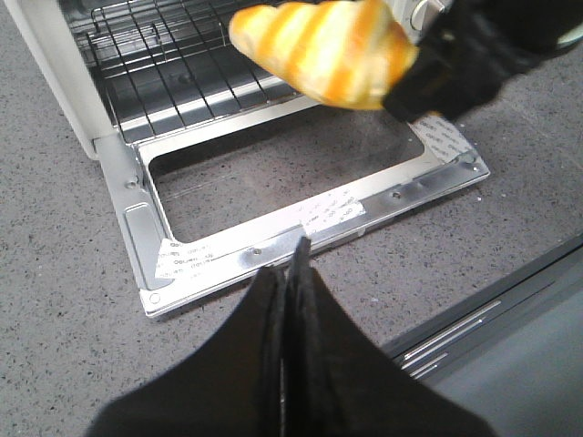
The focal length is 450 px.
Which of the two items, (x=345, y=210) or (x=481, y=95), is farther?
(x=345, y=210)

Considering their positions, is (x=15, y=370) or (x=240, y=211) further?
(x=240, y=211)

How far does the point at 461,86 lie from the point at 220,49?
26.8 cm

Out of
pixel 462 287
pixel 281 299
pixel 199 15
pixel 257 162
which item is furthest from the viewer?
pixel 199 15

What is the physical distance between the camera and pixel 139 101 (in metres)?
0.391

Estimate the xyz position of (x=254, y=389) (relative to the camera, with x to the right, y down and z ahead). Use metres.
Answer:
(-0.006, 0.028, 0.067)

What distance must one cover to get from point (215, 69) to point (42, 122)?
0.177 metres

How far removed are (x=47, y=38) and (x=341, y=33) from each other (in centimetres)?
18.4

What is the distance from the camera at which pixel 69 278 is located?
345mm

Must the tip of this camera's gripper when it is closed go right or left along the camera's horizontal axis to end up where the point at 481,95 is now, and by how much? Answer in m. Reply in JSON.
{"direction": "right", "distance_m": 0.095}

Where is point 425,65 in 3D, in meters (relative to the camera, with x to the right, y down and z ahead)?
(0.072, -0.073, 0.243)

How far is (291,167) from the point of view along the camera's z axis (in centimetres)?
40.8

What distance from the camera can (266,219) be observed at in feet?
1.103

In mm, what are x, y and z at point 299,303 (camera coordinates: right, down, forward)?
(2, 24, 106)

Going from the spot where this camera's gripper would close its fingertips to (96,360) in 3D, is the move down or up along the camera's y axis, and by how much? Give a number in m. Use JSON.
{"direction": "down", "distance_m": 0.076}

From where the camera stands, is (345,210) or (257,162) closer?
(345,210)

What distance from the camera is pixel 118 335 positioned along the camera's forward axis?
32.0 centimetres

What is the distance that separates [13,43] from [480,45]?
19.93 inches

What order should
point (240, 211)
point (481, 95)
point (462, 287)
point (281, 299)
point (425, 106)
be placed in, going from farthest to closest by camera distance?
point (240, 211), point (462, 287), point (425, 106), point (481, 95), point (281, 299)

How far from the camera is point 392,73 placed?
27.1 centimetres

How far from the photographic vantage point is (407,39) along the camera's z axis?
10.98 inches

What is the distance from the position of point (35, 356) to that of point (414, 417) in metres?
0.327

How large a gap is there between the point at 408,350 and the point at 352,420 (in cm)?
30.6

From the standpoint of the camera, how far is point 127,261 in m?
0.353

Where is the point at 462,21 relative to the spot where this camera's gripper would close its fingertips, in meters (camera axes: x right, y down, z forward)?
(0.083, -0.120, 0.104)

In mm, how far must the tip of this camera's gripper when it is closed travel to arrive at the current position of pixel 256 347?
35

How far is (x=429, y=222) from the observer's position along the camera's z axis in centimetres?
37.5
